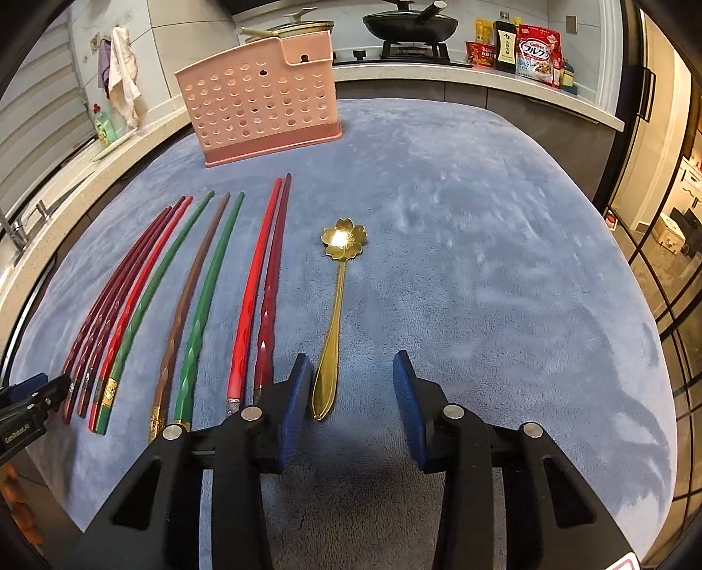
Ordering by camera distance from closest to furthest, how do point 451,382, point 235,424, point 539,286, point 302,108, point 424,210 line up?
point 235,424 < point 451,382 < point 539,286 < point 424,210 < point 302,108

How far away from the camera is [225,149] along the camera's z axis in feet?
0.92

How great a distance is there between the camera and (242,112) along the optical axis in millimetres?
246

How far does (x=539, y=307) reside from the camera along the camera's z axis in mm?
132

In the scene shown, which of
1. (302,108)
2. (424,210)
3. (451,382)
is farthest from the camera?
(302,108)

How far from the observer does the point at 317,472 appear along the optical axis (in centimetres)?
9.6

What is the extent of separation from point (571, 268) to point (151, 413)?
0.28m

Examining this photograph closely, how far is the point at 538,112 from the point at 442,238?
29.67 inches

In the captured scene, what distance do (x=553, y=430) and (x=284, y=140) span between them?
1.190ft

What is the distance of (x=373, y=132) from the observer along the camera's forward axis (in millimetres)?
299

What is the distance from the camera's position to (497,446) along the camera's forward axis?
0.209ft

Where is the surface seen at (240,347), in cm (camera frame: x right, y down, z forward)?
(-5.8, 2.7, 13.0)

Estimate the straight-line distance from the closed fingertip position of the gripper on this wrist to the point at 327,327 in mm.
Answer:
26

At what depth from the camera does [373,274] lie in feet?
0.51

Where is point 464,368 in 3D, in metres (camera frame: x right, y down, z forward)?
(0.053, 0.035, 0.118)

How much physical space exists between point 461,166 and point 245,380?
0.838 feet

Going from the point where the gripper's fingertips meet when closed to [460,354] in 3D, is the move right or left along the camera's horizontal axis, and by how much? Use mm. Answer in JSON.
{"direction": "right", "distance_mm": 51}

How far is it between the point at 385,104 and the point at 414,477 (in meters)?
0.51

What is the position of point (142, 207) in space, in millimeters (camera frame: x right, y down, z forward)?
(-270, -112, 259)

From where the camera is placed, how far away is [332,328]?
0.14m

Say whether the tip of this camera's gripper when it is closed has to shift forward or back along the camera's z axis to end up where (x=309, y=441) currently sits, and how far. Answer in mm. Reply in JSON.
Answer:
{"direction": "back", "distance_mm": 24}

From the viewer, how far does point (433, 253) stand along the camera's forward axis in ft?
0.53

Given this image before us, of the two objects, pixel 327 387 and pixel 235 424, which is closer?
pixel 235 424

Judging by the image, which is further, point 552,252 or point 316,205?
point 316,205

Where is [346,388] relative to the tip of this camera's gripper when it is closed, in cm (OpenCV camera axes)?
(-0.4, 0.6, -1.1)

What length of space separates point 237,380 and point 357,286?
82mm

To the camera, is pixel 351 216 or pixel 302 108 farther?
pixel 302 108
